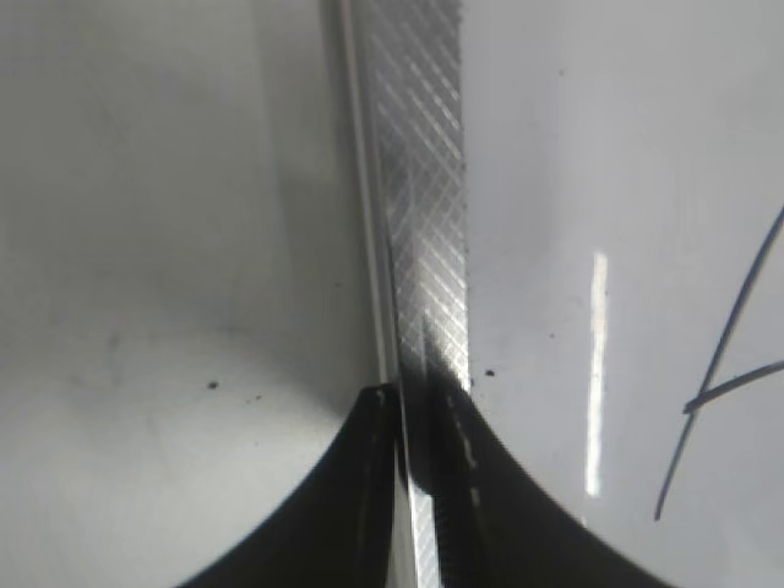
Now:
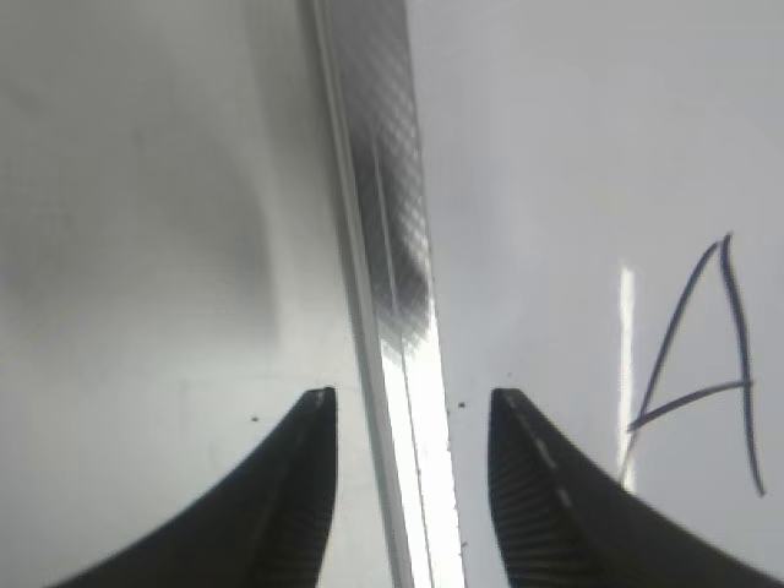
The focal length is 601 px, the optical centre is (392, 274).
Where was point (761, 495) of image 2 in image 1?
out of view
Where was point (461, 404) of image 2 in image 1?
[488, 372]
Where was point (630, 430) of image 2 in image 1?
[687, 410]
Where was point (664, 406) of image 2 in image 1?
[726, 383]
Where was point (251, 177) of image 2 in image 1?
[224, 46]
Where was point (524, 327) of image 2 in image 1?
[573, 278]
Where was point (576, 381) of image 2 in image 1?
[629, 349]
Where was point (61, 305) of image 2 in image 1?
out of view
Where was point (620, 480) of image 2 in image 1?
[669, 471]
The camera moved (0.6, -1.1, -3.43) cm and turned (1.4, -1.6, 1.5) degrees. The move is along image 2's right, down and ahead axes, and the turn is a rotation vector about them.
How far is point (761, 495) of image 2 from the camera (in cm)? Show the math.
In image 1: out of view, so can't triangulate
Depth by eye ≈ 20.8 cm
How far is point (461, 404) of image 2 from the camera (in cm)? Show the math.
In image 1: (488, 372)
Lens distortion: small
Corrected for the turn = (488, 372) rotated by (-1.4, 1.6, -1.5) degrees = (508, 385)
Parallax in x = 508 - 461 = 47 px
Pixels from centre = 508 - 392 = 116 px
Depth = (focal length * move right - pixels from centre * move ahead) / parallax = (601 * 0.6 - 116 * (-3.43)) / 47 = (360.6 - (-397.88)) / 47 = 758.48 / 47 = 16.1 cm
